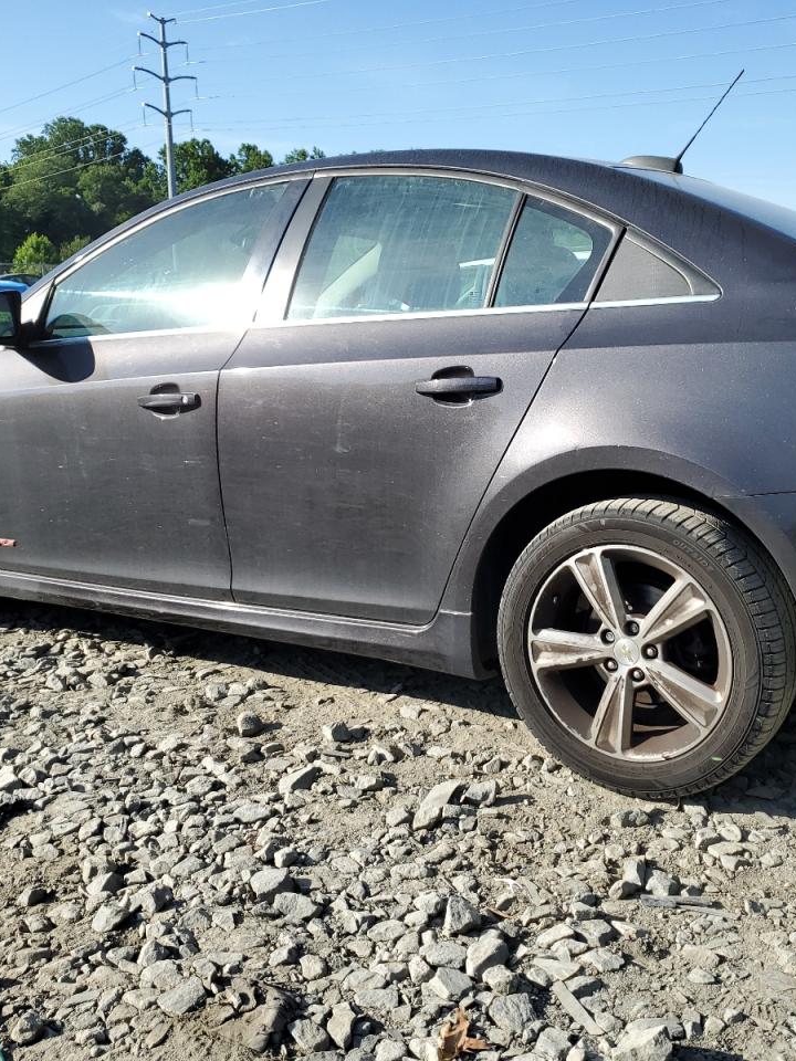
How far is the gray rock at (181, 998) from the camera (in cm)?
210.2
